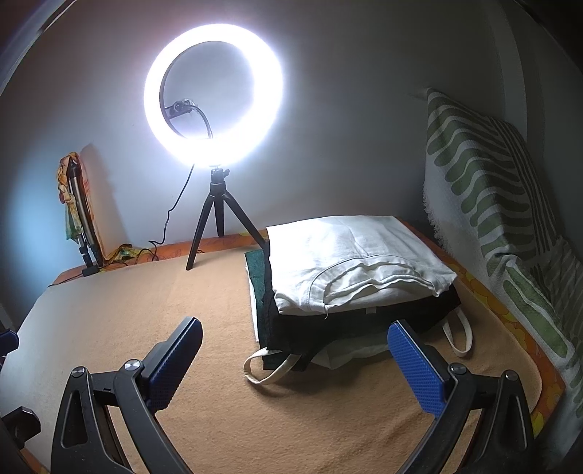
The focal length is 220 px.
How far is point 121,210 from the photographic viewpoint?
1.524 feet

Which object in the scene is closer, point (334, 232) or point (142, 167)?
point (334, 232)

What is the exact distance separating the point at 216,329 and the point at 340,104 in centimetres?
53.2

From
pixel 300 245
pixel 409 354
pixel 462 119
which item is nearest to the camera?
pixel 409 354

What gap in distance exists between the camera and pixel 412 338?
87mm

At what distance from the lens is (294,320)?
8.78 inches

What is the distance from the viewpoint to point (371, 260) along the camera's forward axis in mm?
282

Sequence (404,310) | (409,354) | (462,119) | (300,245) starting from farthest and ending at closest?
(462,119)
(300,245)
(404,310)
(409,354)

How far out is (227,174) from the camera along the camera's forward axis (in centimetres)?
41.9

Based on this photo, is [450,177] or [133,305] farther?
[450,177]

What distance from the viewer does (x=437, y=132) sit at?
1.468 feet

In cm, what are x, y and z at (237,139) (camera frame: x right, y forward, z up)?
(-9.6, 33.2, 18.9)

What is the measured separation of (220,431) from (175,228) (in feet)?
1.631

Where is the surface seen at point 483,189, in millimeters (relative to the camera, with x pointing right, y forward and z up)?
(433, 366, 146)

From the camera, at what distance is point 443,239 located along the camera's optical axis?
0.496 m

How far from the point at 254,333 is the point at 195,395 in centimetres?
11.7

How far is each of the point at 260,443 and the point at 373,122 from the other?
0.646 m

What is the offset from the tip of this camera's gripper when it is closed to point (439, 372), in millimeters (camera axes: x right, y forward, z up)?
(53, -67, -8)

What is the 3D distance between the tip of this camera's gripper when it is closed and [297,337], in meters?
0.105

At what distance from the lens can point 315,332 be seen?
227 millimetres

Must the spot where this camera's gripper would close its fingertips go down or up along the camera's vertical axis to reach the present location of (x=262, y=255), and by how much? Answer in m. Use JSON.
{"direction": "up", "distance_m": 0.032}

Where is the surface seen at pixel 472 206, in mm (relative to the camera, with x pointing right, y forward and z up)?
(437, 419, 116)

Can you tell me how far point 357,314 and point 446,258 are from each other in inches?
13.50

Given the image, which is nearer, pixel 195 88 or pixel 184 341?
pixel 184 341

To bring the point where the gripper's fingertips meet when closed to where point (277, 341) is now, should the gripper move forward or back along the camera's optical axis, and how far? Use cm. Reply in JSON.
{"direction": "forward", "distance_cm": 8.7}

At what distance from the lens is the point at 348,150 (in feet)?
1.670
